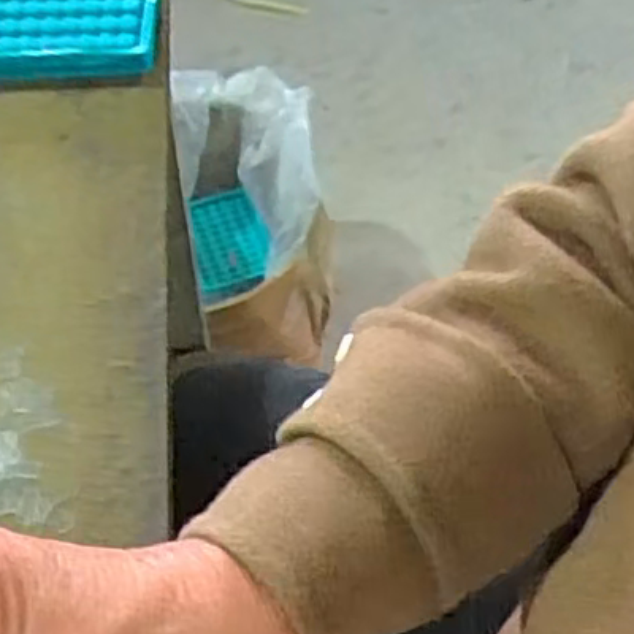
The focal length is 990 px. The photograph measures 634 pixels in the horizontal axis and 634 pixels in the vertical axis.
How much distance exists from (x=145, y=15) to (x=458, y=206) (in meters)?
0.980

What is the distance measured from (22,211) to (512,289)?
28.1 cm

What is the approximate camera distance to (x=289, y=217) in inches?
42.25

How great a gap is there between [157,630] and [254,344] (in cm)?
82.5

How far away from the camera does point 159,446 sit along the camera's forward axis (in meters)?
0.412

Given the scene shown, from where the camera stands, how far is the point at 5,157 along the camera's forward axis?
20.35 inches

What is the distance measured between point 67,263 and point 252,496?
0.241m

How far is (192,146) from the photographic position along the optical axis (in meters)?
1.158

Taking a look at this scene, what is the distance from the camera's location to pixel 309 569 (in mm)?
250

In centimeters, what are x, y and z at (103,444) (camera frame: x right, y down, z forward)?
(-9.2, 5.5, 41.6)

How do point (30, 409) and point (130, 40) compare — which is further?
point (130, 40)

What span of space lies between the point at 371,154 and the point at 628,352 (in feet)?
4.205

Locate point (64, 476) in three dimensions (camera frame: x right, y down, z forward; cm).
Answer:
(-10.7, 6.7, 40.5)

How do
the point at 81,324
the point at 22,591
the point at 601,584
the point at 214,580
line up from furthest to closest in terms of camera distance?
the point at 81,324 > the point at 601,584 > the point at 214,580 > the point at 22,591

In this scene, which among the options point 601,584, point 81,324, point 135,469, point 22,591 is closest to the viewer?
point 22,591

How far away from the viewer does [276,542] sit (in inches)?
9.85

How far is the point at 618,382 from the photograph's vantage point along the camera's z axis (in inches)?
11.87

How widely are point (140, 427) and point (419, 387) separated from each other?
0.177 m

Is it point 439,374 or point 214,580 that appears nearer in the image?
point 214,580

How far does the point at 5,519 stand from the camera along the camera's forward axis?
0.392 m

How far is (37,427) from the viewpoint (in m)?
0.418

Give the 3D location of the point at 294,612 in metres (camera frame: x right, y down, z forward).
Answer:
(-0.006, 0.075, 0.245)

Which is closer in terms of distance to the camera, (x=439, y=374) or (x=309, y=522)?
(x=309, y=522)
